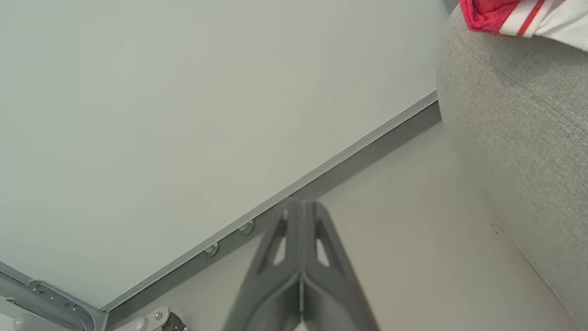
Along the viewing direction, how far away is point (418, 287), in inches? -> Approximately 24.0 inches.
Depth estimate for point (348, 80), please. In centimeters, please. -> 71.8 centimeters, roughly.
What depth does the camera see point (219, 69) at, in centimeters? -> The camera is 68.1 centimeters from point (219, 69).
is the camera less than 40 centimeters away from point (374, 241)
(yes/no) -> No
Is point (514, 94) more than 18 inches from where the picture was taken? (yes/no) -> No
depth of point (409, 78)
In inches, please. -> That's 28.7 inches.
